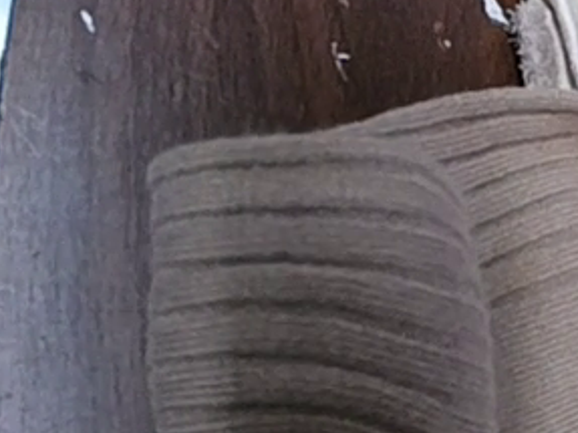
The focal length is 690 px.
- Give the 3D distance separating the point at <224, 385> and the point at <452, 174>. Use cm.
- 4.6 cm
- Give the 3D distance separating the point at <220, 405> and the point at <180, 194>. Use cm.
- 3.1 cm
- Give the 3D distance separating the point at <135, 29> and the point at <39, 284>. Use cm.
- 4.6 cm
